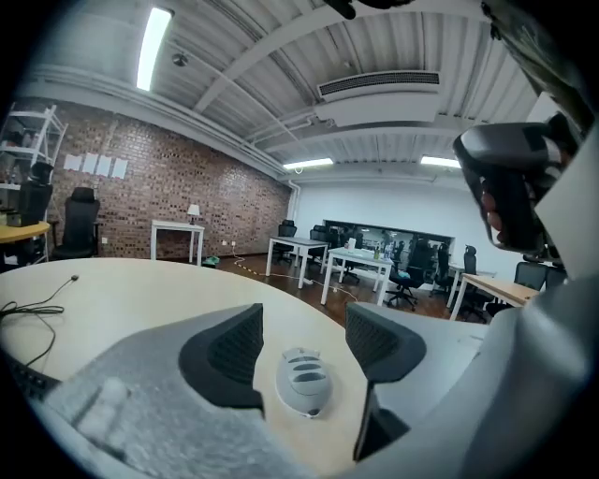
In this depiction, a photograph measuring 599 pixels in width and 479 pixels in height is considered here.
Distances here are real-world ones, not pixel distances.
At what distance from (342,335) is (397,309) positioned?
217.3cm

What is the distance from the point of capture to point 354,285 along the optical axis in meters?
2.684

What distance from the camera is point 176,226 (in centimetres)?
168.8

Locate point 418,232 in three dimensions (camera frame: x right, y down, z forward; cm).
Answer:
(288.9, -7.2, 291.1)

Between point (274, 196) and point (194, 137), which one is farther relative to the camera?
point (274, 196)

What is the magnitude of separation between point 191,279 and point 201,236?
2.126 m

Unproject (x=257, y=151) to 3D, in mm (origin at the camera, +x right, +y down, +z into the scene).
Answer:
(-990, -1875, 2771)

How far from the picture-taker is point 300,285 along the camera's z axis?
2.281 metres

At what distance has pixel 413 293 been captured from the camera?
2360 mm

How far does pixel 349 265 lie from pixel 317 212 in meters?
1.972

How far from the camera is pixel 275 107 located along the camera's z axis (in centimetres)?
186.9

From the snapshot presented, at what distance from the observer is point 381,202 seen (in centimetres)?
339.9

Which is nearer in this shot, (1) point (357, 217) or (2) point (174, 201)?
(2) point (174, 201)

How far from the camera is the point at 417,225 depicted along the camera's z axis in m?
2.925

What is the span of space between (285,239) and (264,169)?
2251 millimetres

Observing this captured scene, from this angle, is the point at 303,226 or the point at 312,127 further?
the point at 303,226

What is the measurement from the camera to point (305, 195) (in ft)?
14.797

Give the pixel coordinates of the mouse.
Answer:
[304, 380]
